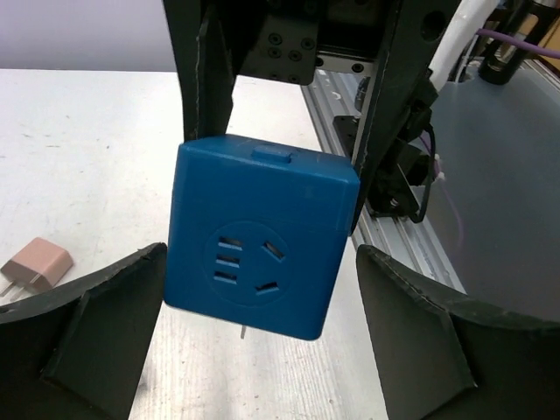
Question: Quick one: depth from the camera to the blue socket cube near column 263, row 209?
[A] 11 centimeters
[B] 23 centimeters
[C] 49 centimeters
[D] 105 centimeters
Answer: A

